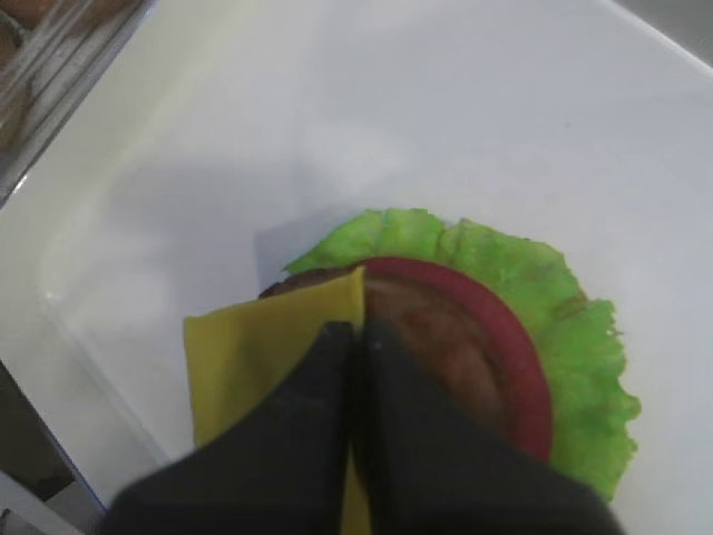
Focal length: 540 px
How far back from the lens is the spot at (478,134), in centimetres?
18.8 centimetres
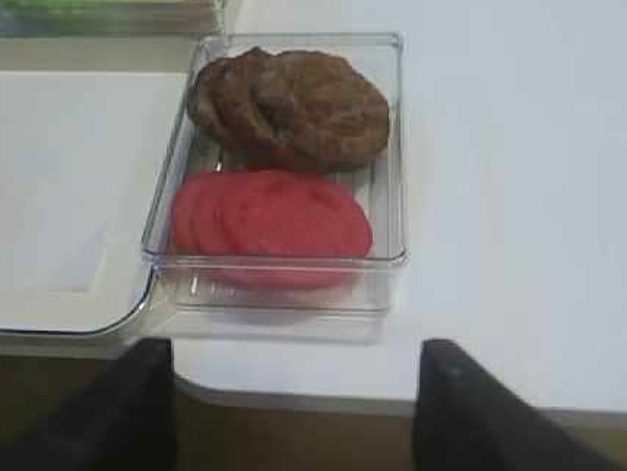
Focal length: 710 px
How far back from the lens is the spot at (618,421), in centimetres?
34.4 centimetres
